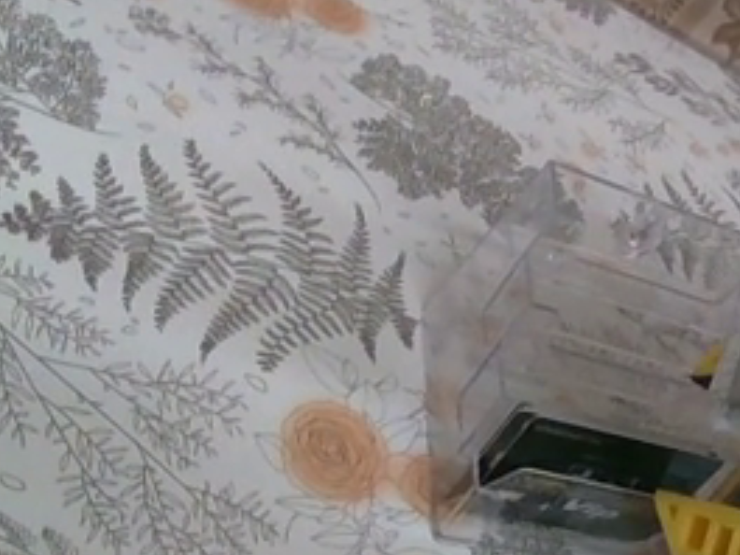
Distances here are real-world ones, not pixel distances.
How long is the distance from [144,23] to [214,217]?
0.100 m

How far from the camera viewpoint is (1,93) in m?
0.420

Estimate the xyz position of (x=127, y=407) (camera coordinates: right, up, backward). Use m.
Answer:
(-0.077, -0.043, -0.367)

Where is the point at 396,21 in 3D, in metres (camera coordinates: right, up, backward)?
(0.015, 0.128, -0.556)

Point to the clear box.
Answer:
(578, 351)

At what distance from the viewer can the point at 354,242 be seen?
45.5 cm

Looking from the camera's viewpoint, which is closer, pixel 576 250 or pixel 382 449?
pixel 382 449

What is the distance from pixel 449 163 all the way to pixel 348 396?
0.488 feet

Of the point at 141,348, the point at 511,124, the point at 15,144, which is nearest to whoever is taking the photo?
the point at 141,348

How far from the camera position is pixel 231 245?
0.426 m

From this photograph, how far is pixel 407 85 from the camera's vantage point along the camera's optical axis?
20.89 inches

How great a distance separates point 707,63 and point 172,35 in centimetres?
36.6

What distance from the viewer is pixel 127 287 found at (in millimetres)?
395

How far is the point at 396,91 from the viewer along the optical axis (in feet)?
1.725

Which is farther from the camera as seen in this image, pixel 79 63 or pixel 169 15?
pixel 169 15

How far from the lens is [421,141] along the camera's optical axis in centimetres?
51.1

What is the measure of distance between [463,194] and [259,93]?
0.330 feet

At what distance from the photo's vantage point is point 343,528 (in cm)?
37.4
